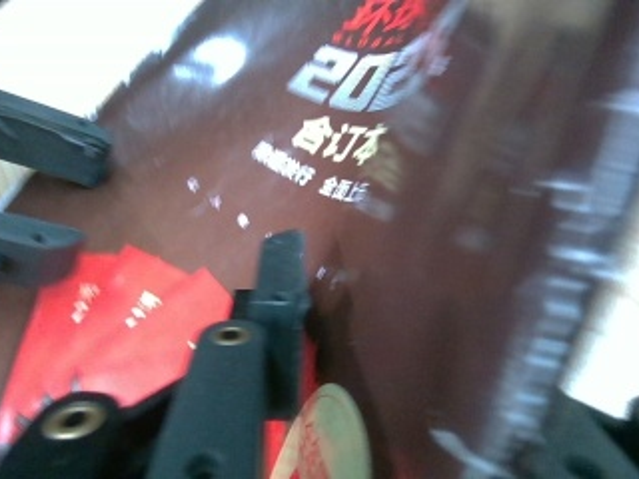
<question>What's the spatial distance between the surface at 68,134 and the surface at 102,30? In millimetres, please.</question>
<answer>103 mm.</answer>
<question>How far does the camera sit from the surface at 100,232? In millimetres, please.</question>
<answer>163 mm.</answer>
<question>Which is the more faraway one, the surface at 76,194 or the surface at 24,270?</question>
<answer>The surface at 76,194.</answer>
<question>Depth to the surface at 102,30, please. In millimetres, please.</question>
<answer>220 mm.</answer>
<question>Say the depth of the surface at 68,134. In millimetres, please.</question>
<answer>150 mm.</answer>
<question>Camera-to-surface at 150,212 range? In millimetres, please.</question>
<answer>164 mm.</answer>
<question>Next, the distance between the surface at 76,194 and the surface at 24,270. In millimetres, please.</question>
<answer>66 mm.</answer>
